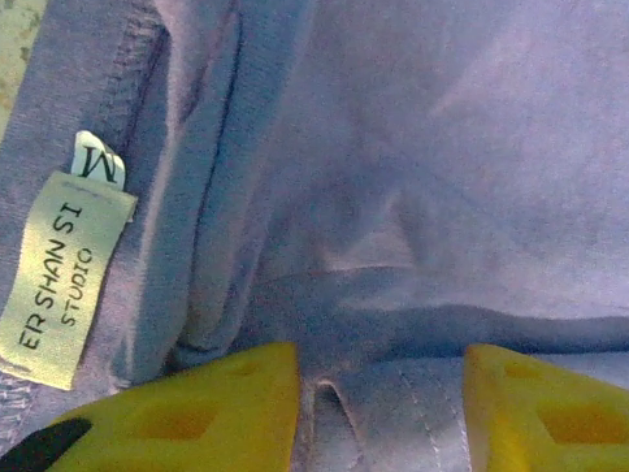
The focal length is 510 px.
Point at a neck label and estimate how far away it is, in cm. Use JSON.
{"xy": [59, 271], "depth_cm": 9.5}
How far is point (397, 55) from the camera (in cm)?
10.1
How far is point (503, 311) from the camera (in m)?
0.111
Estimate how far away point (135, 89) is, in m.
0.098
